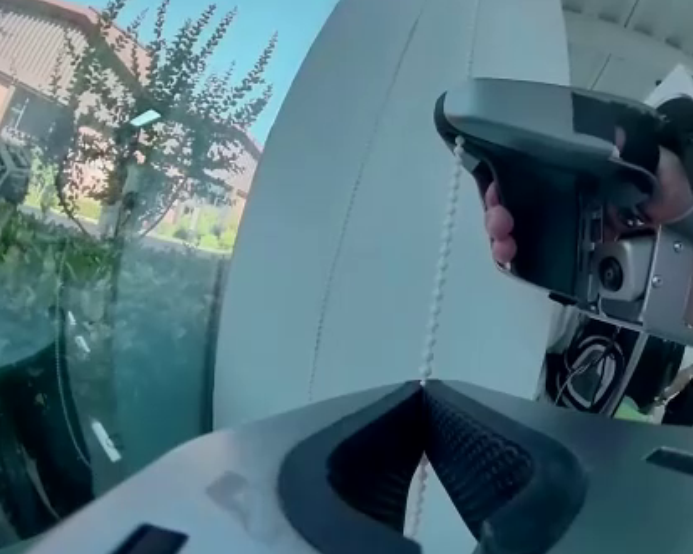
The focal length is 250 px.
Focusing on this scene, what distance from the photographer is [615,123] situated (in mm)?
55

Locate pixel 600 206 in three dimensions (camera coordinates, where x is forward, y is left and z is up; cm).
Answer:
(8.3, -12.5, 3.5)

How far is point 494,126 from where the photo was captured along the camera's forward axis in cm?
8.3

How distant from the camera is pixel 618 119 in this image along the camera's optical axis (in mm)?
53

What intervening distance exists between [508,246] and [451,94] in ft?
0.27

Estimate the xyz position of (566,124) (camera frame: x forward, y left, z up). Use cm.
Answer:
(6.6, -8.5, 6.3)

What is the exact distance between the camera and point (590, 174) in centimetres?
7.7

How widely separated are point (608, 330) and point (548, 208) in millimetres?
557

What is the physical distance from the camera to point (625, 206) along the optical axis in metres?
0.07

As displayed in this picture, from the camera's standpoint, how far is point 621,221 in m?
0.08

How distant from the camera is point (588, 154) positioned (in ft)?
0.22

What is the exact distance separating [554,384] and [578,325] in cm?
15.7

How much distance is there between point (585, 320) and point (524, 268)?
546mm

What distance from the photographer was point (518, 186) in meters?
0.10

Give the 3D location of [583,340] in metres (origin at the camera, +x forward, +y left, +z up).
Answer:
(0.412, -0.530, -0.162)

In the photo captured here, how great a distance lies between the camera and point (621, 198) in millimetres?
72
